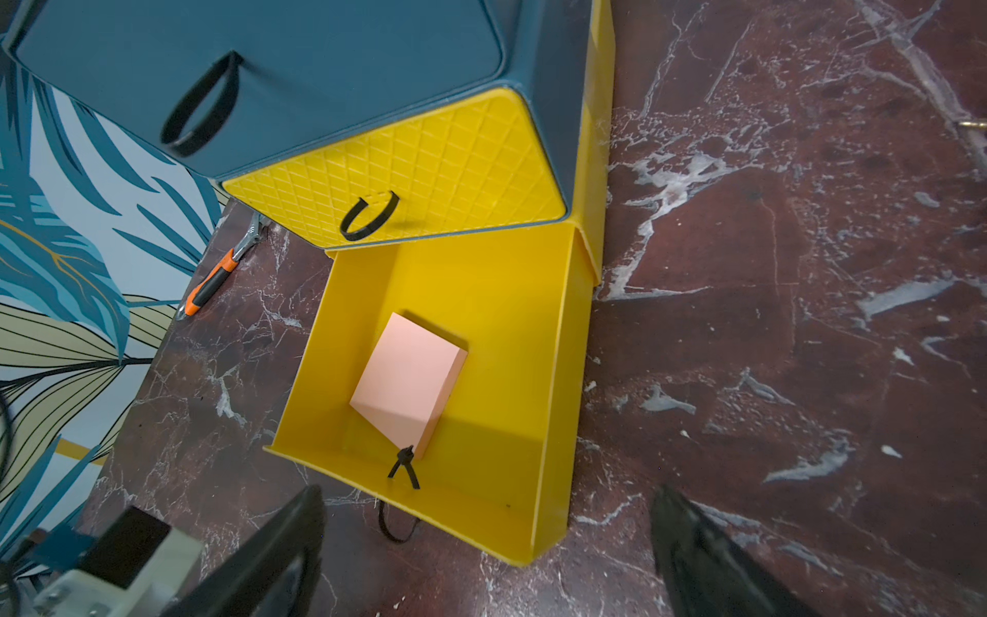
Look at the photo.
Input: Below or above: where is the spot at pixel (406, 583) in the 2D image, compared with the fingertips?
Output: below
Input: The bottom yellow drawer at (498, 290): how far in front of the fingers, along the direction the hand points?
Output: 174 millimetres
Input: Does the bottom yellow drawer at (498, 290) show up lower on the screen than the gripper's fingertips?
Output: nope
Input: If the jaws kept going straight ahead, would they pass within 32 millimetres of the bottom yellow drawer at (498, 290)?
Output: yep
